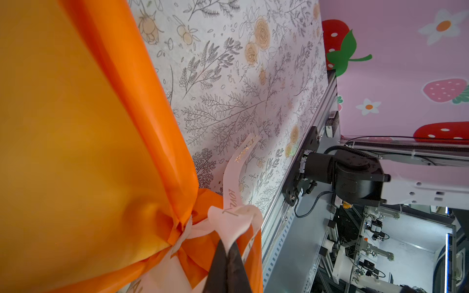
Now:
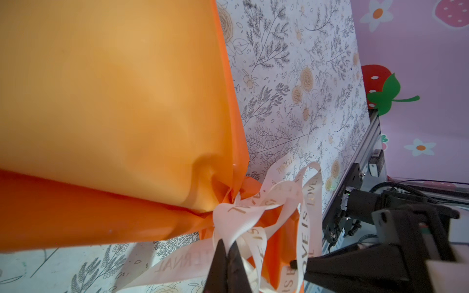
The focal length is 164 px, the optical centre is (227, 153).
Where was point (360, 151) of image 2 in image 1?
[318, 114]
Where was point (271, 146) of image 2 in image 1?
[223, 118]
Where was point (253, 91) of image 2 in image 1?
[193, 48]
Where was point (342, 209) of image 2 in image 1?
[300, 172]
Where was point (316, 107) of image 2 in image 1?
[274, 68]
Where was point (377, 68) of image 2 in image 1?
[337, 24]
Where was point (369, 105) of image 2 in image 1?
[328, 65]
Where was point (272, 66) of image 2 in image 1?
[217, 13]
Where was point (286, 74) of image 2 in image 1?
[236, 26]
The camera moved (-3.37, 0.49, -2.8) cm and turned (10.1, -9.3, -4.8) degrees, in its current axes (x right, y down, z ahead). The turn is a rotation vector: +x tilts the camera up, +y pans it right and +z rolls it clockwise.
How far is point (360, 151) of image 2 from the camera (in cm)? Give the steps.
Match in image 1: (318, 114)
Lens distortion: small
With the camera's turn undone = (318, 114) rotated by (-10.1, 9.3, 4.8) degrees = (356, 150)
Disparity in x = 356 - 360 = -4 px, too small to triangulate
Estimated depth ≈ 44.8 cm
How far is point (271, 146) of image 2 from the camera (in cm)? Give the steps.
Match in image 1: (223, 118)
Lens distortion: small
With the camera's turn undone = (223, 118) rotated by (-10.1, 9.3, 4.8) degrees = (251, 148)
Disparity in x = 251 - 271 = -20 px
Pixels from centre = 251 - 227 = 24 px
Depth = (focal length * move right - pixels from centre * move ahead) / disparity = (164 * (-3.37) - 24 * (-2.8)) / (-20) = (-552.68 - (-67.2)) / (-20) = -485.48 / (-20) = 24.3 cm
